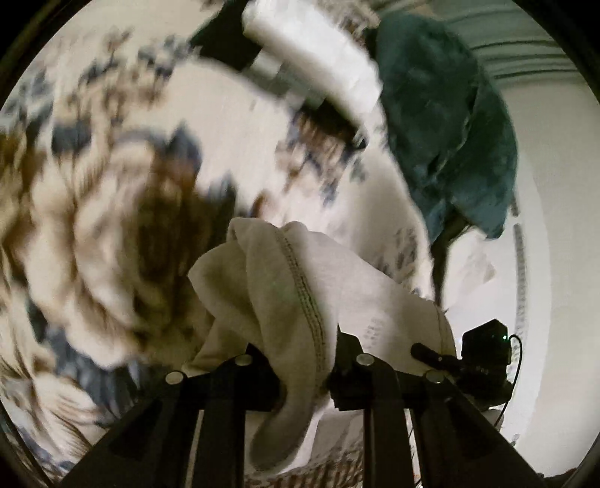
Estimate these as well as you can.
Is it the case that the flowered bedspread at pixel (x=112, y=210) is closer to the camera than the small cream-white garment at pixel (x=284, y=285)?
no
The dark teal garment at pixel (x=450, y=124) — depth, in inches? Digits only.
17.4
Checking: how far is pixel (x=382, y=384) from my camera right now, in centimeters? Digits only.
6.6
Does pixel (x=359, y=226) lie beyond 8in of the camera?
yes
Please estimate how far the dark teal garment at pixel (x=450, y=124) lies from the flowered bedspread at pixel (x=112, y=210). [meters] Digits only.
0.690
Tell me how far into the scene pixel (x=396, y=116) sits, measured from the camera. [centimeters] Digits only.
45.0
